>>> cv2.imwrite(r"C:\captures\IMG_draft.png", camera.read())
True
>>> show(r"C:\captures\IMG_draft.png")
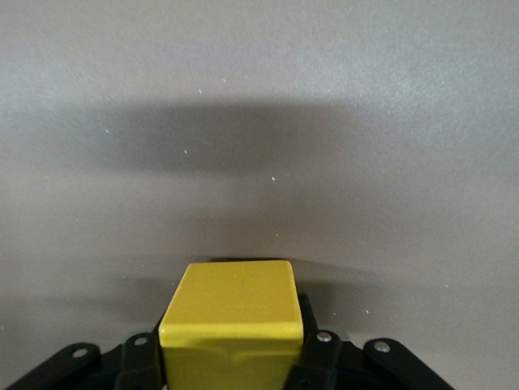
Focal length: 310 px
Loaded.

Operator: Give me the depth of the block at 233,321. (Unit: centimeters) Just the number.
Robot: 11.5
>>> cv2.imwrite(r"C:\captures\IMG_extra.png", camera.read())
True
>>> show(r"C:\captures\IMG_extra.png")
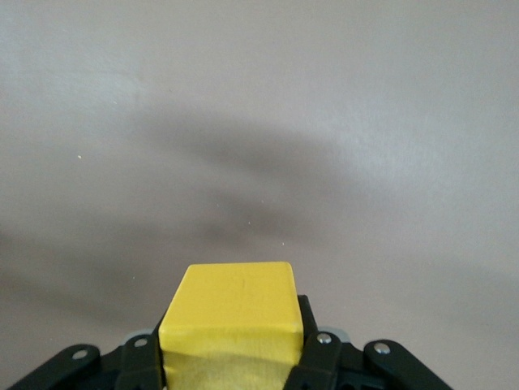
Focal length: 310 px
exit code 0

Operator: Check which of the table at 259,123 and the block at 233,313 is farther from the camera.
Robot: table
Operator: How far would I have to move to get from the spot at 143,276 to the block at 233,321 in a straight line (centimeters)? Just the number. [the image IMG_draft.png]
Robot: 8.1
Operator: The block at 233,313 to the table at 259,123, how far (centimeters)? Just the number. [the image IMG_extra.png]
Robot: 24.1
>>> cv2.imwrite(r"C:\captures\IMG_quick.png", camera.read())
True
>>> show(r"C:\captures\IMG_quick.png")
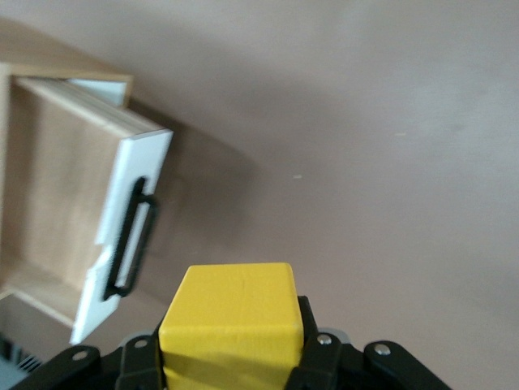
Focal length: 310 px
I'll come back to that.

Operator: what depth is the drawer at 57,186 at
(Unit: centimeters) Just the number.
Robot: 45.3
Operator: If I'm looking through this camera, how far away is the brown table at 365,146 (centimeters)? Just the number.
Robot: 43.7
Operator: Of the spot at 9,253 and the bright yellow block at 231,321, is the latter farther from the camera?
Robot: no
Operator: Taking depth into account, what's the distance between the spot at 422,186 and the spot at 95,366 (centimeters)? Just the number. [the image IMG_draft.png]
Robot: 15.0
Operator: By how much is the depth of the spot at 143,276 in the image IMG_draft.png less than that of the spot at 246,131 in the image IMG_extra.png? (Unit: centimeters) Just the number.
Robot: 15.8
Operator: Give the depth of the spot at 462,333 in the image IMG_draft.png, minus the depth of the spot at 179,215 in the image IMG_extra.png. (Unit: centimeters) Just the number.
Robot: -19.9
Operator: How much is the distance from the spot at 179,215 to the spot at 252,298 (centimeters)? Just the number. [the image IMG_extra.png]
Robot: 24.5
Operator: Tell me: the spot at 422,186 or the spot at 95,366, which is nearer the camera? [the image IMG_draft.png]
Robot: spot at 95,366
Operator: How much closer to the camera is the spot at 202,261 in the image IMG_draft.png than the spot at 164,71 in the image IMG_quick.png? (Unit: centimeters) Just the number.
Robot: 32.9
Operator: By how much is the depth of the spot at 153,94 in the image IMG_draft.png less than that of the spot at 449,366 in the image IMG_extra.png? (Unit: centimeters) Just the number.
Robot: 18.3
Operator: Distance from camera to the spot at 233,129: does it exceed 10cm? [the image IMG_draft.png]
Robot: yes
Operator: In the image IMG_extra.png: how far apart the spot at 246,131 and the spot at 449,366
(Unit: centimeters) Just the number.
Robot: 33.1
